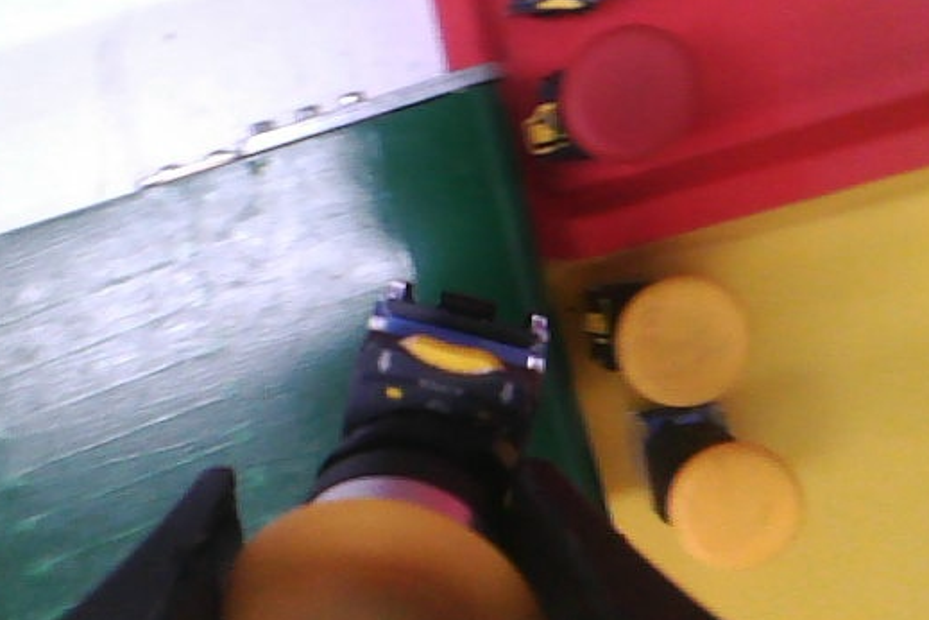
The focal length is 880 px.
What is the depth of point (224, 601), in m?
0.094
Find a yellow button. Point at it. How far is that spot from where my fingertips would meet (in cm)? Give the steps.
Where the fingertips would meet: pixel (394, 535), depth ≈ 11.7 cm
Yellow button: pixel (732, 497), depth ≈ 25.7 cm
Forward = object depth − fingertip depth = 25.7 − 11.7 = 14.0 cm
Right of the fingertips ≈ 10.2 cm
Down from the fingertips ≈ 2.7 cm
Total distance = √(forward² + right² + down²) = √(14.0² + 10.2² + 2.7²) = 17.5 cm
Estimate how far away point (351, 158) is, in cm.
26.1
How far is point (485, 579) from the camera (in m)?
0.090
